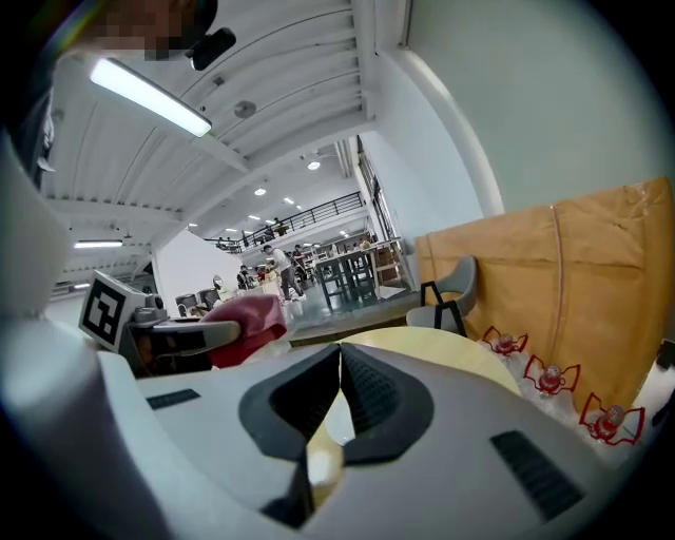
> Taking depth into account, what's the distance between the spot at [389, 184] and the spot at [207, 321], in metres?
Best guess: 2.799 metres.
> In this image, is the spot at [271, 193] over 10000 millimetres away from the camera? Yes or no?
no
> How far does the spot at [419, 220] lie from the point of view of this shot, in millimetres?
Depth: 1709 millimetres.
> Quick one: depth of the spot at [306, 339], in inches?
Looks like 76.0 inches.
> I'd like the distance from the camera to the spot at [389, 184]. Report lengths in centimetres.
237.4 centimetres, roughly.
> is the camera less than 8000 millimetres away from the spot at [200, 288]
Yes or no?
yes
